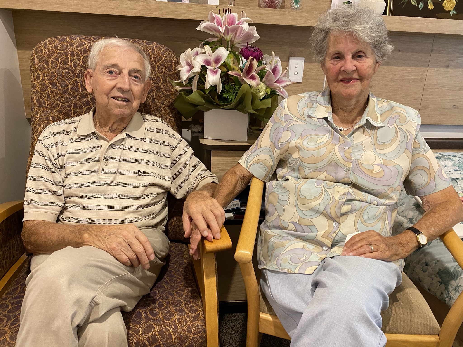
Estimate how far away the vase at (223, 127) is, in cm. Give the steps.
Endpoints: (204, 125), (248, 125)
True size ≈ 18.3 cm
Size in pixels = 248 - 204 = 44 px
Focal length ≈ 350 px
Distance = focal length * true size / size in pixels = 350 * 18.3 / 44 = 145.6 cm
